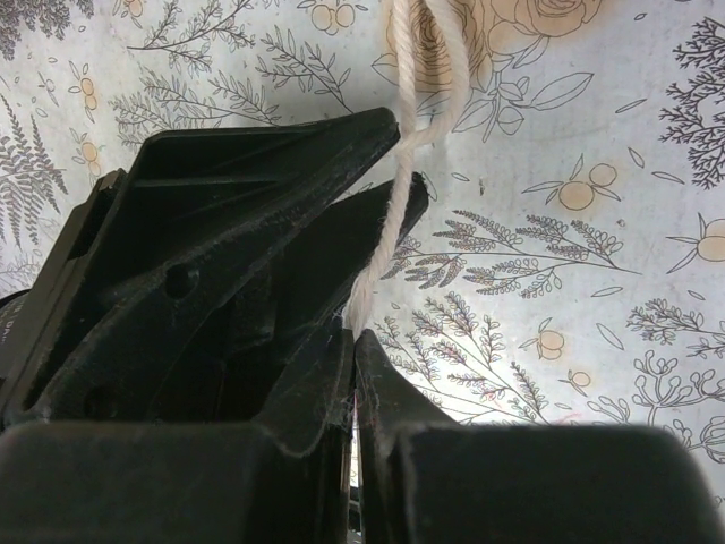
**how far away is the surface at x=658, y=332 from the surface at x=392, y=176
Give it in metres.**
0.116 m

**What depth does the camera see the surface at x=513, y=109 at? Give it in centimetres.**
17.5 cm

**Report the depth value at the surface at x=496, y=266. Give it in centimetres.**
19.9 cm

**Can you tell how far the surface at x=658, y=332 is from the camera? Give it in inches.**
7.1 in

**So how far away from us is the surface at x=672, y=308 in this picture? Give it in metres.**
0.176 m

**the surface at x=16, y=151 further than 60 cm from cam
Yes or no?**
No

